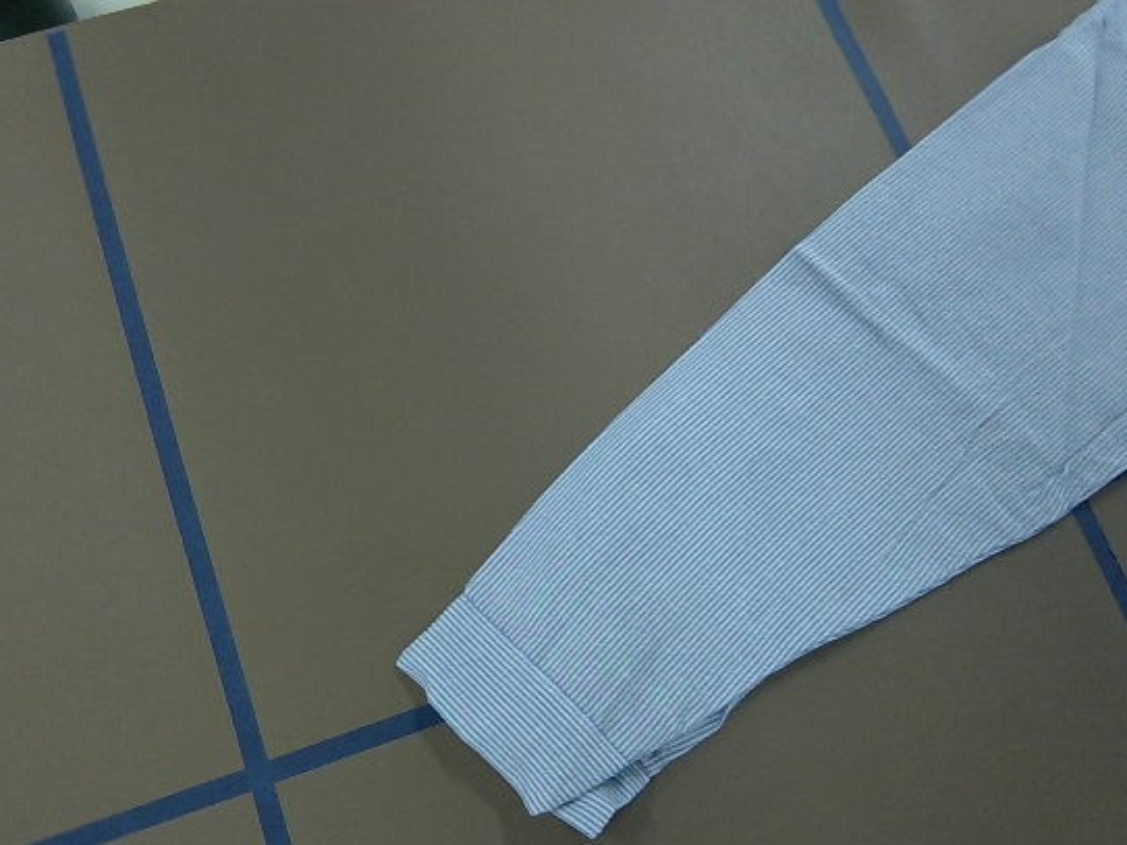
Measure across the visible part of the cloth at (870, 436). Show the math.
Actual size ≈ 16.8 cm
Endpoints: (751, 289), (973, 564)
Size in the image = √((973 − 751)² + (564 − 289)²) = 353 px
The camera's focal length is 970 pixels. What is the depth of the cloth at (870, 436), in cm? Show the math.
Depth = focal length × actual size / size in the image = 970 × 16.8 / 353 = 46.2 cm
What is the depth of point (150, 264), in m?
0.47
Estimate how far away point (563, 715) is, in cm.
42.2
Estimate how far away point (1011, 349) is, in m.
0.48
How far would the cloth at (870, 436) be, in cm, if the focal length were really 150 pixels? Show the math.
Depth = focal length × actual size / size in the image = 150 × 16.8 / 353 = 7.1 cm
